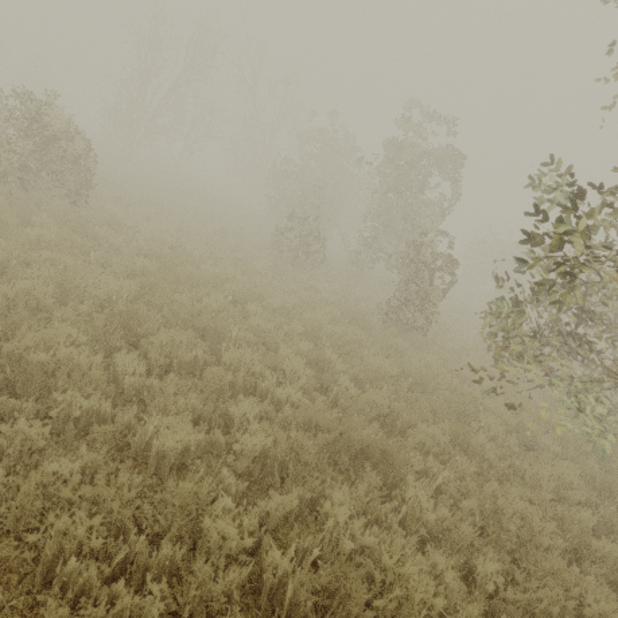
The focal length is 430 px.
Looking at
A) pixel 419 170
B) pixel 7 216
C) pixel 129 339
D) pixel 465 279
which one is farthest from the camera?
pixel 465 279

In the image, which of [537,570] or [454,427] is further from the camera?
[454,427]

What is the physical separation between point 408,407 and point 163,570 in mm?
4977

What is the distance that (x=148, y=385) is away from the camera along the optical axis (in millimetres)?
5583

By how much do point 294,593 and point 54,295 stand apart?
16.6 feet

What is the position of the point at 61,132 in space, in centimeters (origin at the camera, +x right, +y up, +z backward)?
(-660, 473, -1141)

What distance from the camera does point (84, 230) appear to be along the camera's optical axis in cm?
1024

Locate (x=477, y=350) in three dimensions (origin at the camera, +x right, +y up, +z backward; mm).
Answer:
(5438, -1313, -13861)

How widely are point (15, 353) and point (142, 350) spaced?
164 cm

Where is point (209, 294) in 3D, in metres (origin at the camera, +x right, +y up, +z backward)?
(-2.19, 0.35, -9.54)

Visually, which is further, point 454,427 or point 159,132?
point 159,132

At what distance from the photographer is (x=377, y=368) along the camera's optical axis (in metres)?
8.06

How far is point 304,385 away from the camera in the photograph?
706 cm

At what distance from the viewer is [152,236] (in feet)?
41.5

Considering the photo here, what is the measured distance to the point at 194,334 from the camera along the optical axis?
7144 millimetres

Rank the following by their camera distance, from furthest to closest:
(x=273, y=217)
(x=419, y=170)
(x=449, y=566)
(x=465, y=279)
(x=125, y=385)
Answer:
1. (x=465, y=279)
2. (x=273, y=217)
3. (x=419, y=170)
4. (x=125, y=385)
5. (x=449, y=566)

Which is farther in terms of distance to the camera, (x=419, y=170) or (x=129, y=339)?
(x=419, y=170)

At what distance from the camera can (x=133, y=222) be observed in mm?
12726

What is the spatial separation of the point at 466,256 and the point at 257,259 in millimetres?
22902

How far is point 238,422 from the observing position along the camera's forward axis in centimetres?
547

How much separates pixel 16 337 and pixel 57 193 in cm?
867

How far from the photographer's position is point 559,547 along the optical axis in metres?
5.32
